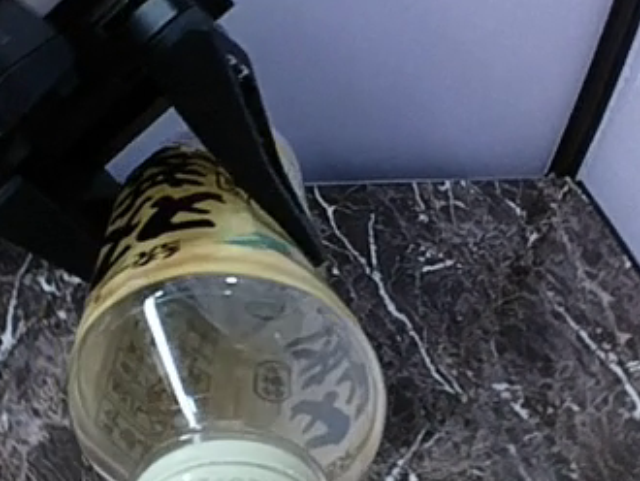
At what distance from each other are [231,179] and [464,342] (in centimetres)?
47.1

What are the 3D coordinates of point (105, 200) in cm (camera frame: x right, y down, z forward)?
(-6.0, -1.1, 17.8)

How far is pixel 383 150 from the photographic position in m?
0.780

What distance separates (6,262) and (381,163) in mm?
442

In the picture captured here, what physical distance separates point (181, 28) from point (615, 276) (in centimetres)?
66.3

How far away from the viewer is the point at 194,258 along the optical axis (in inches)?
4.60

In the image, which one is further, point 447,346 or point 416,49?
point 416,49

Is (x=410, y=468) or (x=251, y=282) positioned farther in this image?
(x=410, y=468)

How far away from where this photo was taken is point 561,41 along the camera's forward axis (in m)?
0.736

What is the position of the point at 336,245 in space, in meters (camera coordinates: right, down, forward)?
(0.016, 0.005, 0.665)

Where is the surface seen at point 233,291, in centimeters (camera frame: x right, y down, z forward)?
(-1.5, 0.9, 11.2)

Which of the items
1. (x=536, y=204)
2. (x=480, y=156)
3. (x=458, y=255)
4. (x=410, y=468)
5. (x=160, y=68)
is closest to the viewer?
(x=160, y=68)

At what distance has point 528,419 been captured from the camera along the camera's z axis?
1.803 feet

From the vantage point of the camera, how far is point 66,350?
1.702 feet

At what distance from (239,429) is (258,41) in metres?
0.596

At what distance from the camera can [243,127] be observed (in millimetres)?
167

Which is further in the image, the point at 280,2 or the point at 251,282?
the point at 280,2

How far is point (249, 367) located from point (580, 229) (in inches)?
28.36

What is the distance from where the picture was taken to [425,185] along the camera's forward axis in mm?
762

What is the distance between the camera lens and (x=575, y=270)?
2.291ft

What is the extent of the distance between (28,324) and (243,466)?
504 mm

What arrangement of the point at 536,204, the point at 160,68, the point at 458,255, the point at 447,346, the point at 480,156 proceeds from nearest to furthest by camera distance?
the point at 160,68
the point at 447,346
the point at 458,255
the point at 536,204
the point at 480,156

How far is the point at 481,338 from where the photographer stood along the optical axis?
608 mm
